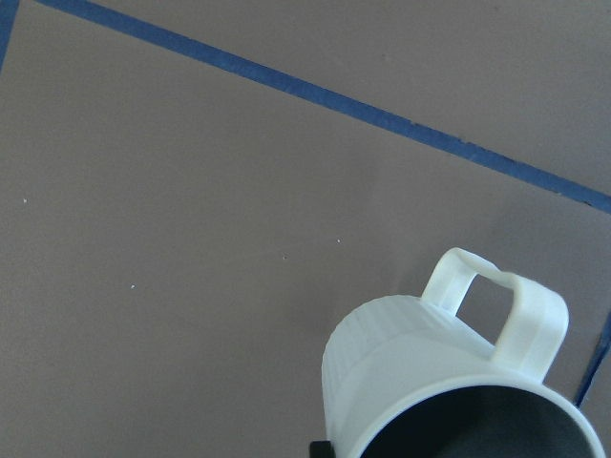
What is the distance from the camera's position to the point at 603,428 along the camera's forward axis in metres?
0.290

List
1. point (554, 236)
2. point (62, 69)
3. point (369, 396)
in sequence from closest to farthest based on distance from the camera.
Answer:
point (369, 396) < point (62, 69) < point (554, 236)

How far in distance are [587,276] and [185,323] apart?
251 millimetres

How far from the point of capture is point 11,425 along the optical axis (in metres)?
0.271

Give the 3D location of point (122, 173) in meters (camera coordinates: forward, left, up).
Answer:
(0.256, 0.106, 0.034)

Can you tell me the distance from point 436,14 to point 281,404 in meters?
0.250

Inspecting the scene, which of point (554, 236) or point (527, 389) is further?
point (554, 236)

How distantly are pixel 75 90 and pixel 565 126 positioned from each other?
0.286 metres

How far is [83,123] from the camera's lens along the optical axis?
0.826 ft

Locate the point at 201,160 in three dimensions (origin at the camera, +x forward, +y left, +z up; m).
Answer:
(0.258, 0.060, 0.041)

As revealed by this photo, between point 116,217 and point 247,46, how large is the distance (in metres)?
0.124

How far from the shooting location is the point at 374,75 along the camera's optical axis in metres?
0.257

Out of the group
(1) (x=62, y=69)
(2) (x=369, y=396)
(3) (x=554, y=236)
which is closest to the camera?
(2) (x=369, y=396)

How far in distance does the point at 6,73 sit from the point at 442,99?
0.248 meters

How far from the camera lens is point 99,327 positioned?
0.874ft

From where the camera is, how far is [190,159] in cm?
25.7

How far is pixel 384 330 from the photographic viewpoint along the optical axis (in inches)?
7.35

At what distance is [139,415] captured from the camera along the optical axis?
27.4cm

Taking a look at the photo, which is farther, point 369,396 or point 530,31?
point 530,31

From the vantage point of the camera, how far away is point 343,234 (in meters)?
0.267

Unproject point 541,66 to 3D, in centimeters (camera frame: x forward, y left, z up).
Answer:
(26.1, -13.9, 9.8)

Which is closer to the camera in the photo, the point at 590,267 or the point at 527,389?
the point at 527,389

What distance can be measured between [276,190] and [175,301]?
9.0 centimetres
